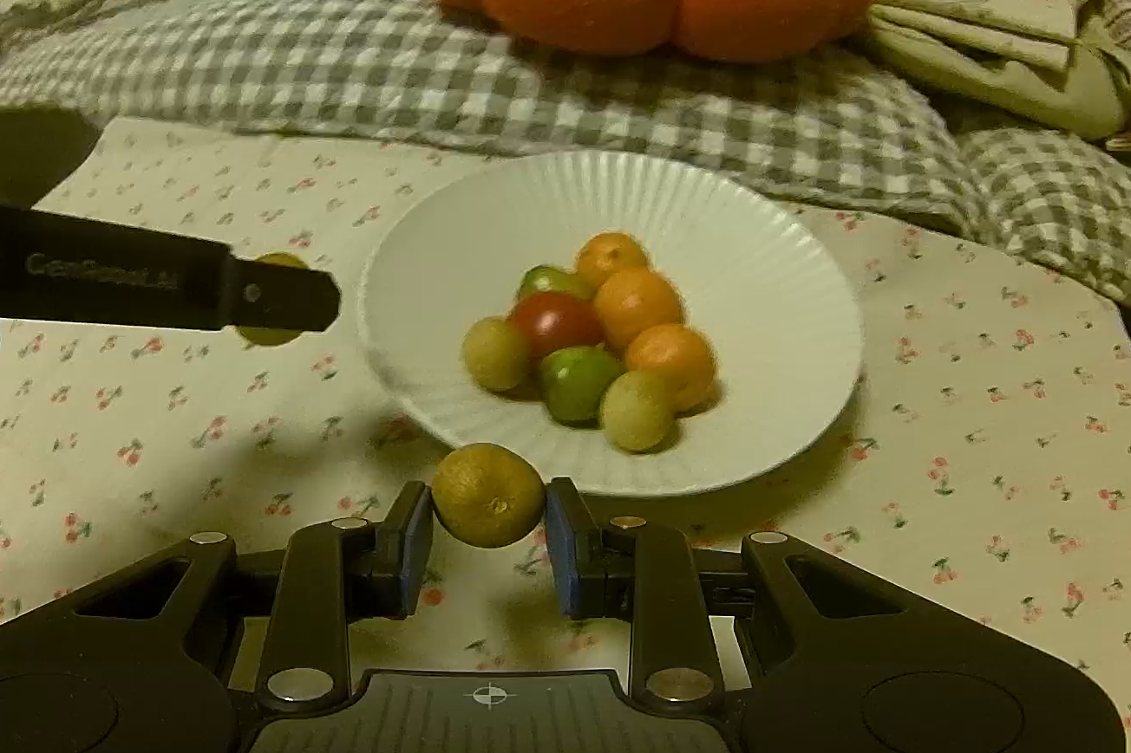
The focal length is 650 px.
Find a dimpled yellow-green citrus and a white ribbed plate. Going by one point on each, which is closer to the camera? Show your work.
Dimpled yellow-green citrus: pixel (488, 495), depth ≈ 13.0 cm
White ribbed plate: pixel (768, 260), depth ≈ 28.6 cm
Comparison: 13.0 < 28.6
Closer: dimpled yellow-green citrus
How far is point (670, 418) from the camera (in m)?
0.214
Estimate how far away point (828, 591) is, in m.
0.074
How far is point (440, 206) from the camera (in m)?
0.312
